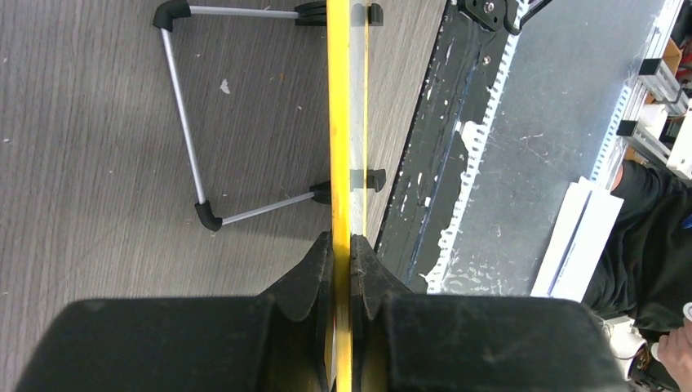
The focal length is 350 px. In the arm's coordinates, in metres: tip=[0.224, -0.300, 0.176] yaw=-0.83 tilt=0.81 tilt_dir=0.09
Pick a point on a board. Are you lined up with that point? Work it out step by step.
Board: pixel (342, 69)
Spot straight below the gripper: (233, 176)
Offset right in the image ≈ -0.019 m, ignoring height (the point only appears right of the landing spot because of the viewpoint)
Offset up in the image ≈ 0.066 m
Image right, in the arm's axes = (cos(yaw), sin(yaw)) = (cos(-0.83), sin(-0.83)) = (0.675, -0.738)
Image up, in the arm's axes = (-sin(yaw), cos(yaw)) = (0.738, 0.675)
Move = offset right × image right + offset up × image up = -0.019 × (0.675, -0.738) + 0.066 × (0.738, 0.675) = (0.036, 0.059) m
Target = tip + move = (0.224, -0.300) + (0.036, 0.059) = (0.260, -0.241) m
Length of the move = √(0.036² + 0.059²) = 0.069 m
Lined up (within 0.02 m)? 0.069 ≥ 0.02, so no
